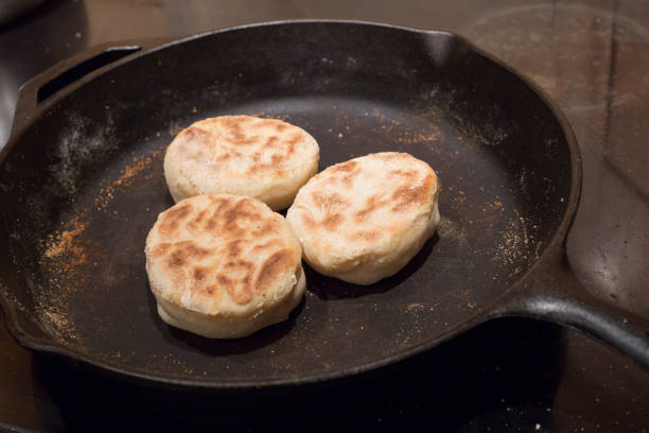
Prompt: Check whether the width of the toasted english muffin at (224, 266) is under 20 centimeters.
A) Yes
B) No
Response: A

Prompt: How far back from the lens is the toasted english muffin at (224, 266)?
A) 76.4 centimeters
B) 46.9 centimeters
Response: B

